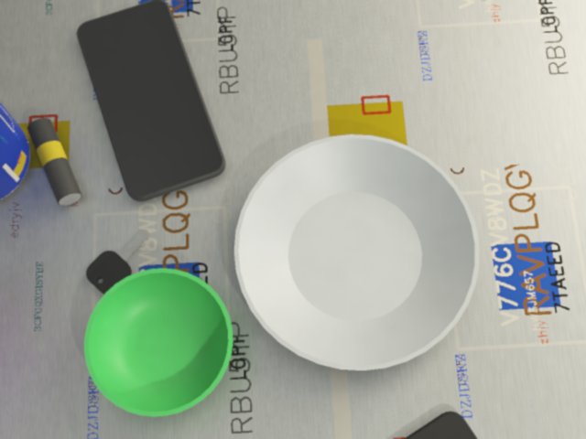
From the camera, how far is the phone at pixel [150, 101]? [inches]
Answer: 24.7 inches
Let me know the depth of the bowl at pixel [158, 342]. [inches]
Answer: 22.7 inches
The key at pixel [113, 264] is how far from the battery at pixel [54, 162]? [inches]
Answer: 3.4 inches
the depth at the battery at pixel [54, 162]? [inches]
Answer: 23.7 inches
i need the depth for the key at pixel [113, 264]
[inches]
Answer: 23.4 inches
Guess how far point [150, 346] is from the lens. [inches]
Answer: 22.6 inches
What distance separates point [354, 173] from the camera? [inches]
Answer: 23.8 inches
Of the two, point [460, 74] and point [362, 362], which is closest to the camera?
Answer: point [362, 362]
